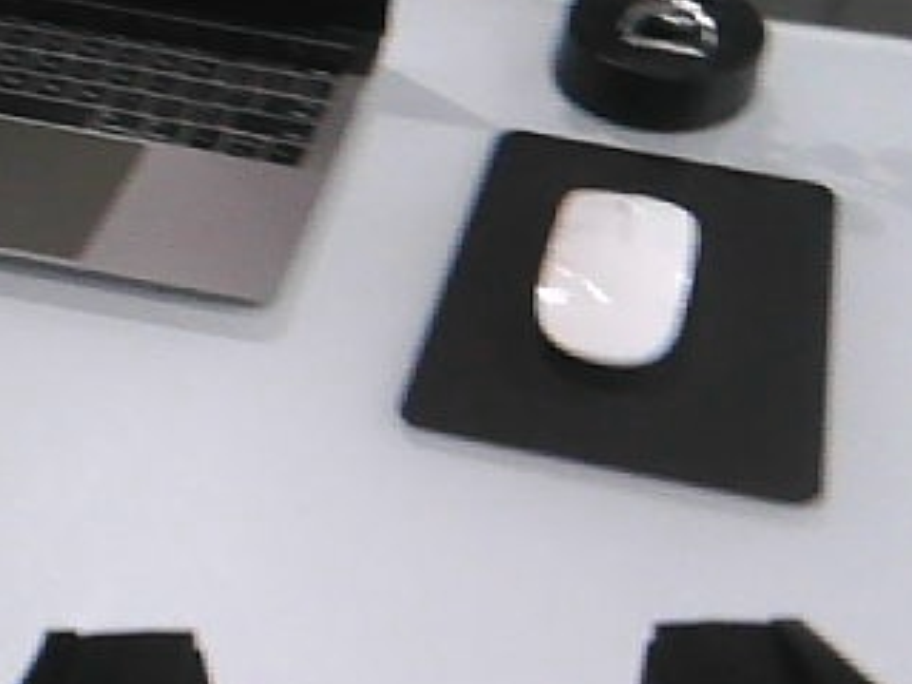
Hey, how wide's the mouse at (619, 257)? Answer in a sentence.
Edge to edge, the mouse at (619, 257) spans 62 mm.
